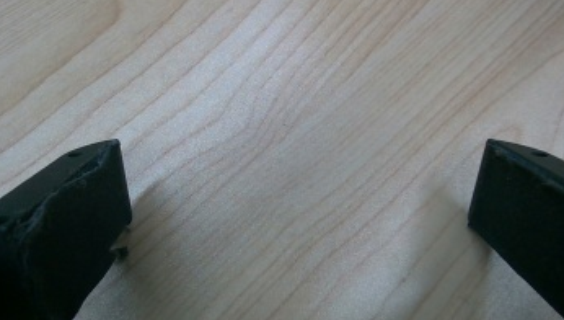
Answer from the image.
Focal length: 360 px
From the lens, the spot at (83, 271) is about 6.8cm away.
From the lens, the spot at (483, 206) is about 8.3cm away.
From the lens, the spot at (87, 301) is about 8.6cm away.
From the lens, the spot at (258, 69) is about 11.4cm away.
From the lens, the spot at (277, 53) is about 11.7cm away.
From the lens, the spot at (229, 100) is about 10.9cm away.
